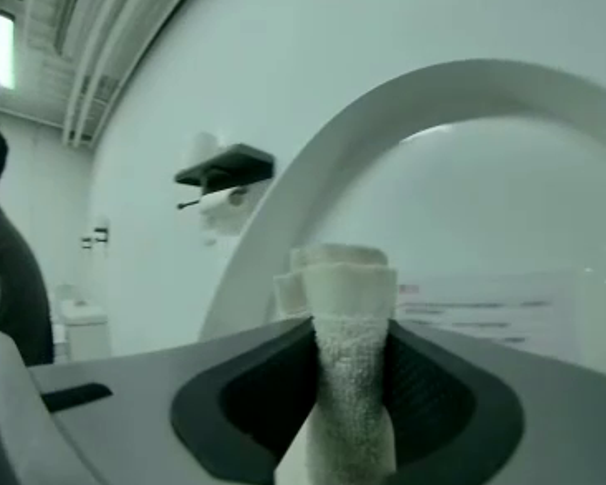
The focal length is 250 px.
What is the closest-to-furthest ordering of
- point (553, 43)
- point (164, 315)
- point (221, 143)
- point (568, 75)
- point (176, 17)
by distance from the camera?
point (568, 75), point (553, 43), point (221, 143), point (164, 315), point (176, 17)

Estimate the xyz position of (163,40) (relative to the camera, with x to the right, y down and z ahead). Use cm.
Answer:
(-111.4, -142.1, 141.4)

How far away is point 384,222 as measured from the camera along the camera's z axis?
198 mm

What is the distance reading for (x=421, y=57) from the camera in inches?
11.97

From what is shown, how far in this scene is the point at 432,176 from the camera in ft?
0.59

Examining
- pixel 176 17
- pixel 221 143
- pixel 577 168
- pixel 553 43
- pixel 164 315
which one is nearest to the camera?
pixel 577 168

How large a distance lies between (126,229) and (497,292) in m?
1.60

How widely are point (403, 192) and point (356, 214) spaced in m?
0.04

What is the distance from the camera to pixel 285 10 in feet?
1.75

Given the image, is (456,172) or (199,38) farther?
(199,38)

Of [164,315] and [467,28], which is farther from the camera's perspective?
[164,315]

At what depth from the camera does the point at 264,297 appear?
0.23 metres

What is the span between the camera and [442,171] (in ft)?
0.58

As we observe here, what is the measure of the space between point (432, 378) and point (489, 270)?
0.384 feet

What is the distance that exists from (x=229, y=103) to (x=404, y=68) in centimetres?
51.8

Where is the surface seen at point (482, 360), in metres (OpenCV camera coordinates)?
(0.051, 0.037, 0.060)

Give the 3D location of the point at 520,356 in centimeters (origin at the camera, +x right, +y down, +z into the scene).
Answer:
(6.2, 3.8, 5.6)

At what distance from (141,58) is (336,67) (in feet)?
7.58

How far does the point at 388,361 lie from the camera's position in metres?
0.10

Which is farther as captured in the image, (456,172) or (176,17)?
(176,17)

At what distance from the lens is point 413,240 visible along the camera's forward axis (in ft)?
0.59

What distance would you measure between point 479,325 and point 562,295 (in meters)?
0.06

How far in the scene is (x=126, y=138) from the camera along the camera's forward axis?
1.55 meters
